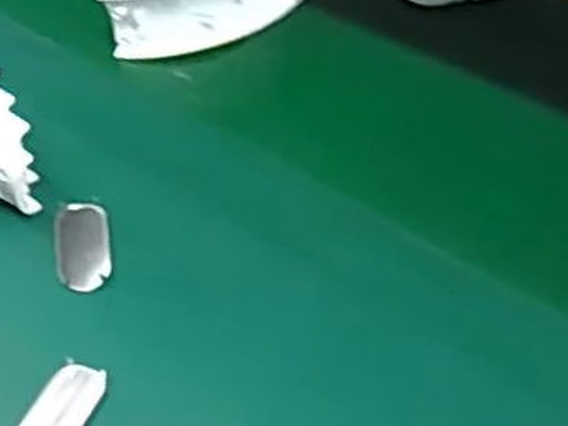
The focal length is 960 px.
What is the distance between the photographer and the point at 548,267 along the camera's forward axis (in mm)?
557

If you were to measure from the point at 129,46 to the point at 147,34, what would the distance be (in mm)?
14

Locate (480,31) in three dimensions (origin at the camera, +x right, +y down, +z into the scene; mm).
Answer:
(222, -205, 1121)

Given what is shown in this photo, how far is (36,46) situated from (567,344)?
1.181 feet

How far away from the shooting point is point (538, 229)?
0.572 m

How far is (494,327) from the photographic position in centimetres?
44.2

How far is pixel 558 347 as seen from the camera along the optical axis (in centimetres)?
43.2

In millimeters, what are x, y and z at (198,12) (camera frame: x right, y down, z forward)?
(-54, -125, 611)

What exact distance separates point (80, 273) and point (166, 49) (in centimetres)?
20.6

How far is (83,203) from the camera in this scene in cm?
50.0

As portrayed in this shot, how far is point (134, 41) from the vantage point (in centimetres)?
60.7

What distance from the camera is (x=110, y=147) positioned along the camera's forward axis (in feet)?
1.672

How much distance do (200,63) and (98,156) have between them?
157 mm

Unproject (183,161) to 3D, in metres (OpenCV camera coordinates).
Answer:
(-0.053, -0.027, 0.511)

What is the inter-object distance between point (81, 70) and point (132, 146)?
10.7 centimetres

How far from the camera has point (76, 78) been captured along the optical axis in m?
0.574

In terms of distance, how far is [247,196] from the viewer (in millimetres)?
499
